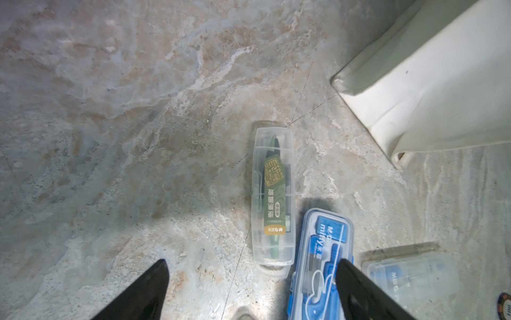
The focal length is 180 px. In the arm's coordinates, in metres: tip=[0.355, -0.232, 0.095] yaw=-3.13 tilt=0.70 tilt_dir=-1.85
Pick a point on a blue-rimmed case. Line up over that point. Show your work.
Blue-rimmed case: at (327, 230)
Spot straight below the gripper: (231, 235)
Error right in the picture: about 0.095 m
Error up in the picture: about 0.003 m
Picture right, in the arm's axes = (cos(yaw), sin(yaw)) = (cos(-3.13), sin(-3.13)) = (-1.000, -0.012)
Picture up, in the arm's axes = (-sin(yaw), cos(yaw)) = (0.012, -1.000)
Move = error right * picture right + error up * picture up = 0.095 * (-1.000, -0.012) + 0.003 * (0.012, -1.000) = (-0.095, -0.004) m
Goal = tip + move = (0.355, -0.232) + (-0.095, -0.004) = (0.260, -0.236) m
Length of the move = sqrt((-0.095)^2 + (-0.004)^2) = 0.095 m
Lined up already (within 0.02 m)? 0.095 >= 0.02, so no
